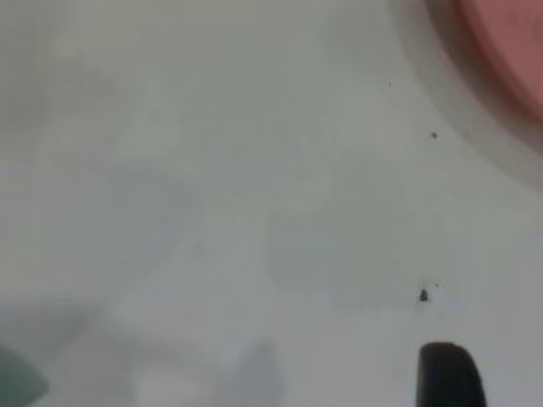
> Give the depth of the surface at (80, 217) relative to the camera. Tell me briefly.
Its depth is about 28.6 cm.
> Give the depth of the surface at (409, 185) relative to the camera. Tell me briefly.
Its depth is about 33.2 cm.
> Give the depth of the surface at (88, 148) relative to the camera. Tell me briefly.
Its depth is about 29.2 cm.
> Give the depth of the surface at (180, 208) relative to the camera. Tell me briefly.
Its depth is about 29.9 cm.
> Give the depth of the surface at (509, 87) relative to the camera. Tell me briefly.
Its depth is about 34.8 cm.
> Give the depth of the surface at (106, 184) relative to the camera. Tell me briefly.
Its depth is about 29.2 cm.
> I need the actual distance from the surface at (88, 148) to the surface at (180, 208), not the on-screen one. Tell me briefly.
approx 3.7 cm
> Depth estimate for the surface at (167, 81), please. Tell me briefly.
Close to 30.6 cm.
